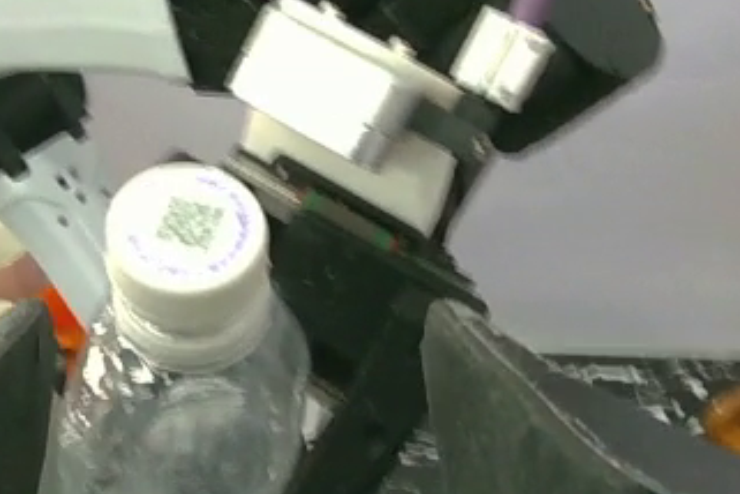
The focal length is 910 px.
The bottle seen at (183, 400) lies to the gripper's left.
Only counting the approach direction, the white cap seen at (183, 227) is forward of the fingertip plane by 2.1 centimeters.
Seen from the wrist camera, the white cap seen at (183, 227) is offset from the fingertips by 0.9 centimeters to the left.
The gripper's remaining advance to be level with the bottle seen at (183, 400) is 0.7 centimeters.
